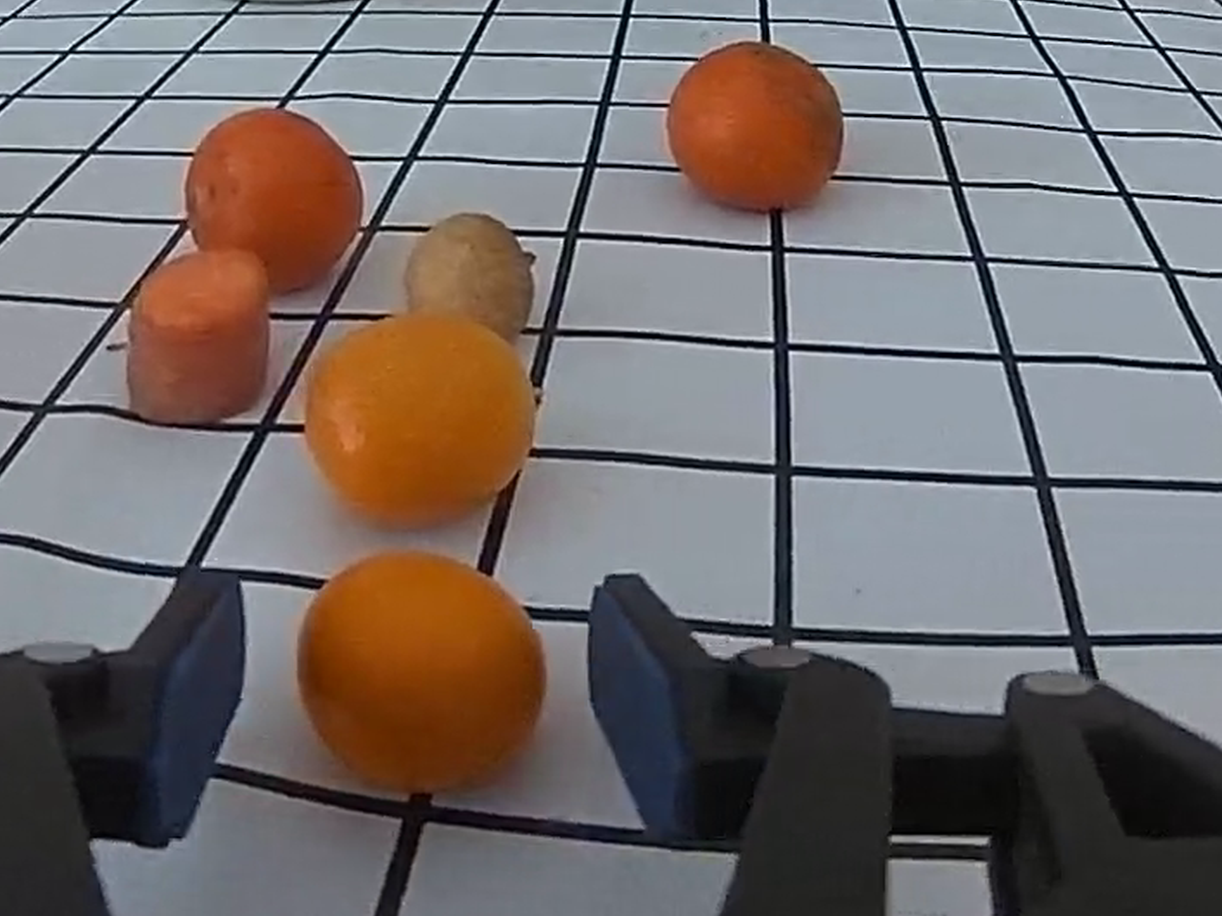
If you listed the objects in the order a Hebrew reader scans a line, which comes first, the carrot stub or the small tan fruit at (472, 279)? The small tan fruit.
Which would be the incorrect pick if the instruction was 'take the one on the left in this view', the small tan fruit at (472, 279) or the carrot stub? The small tan fruit.
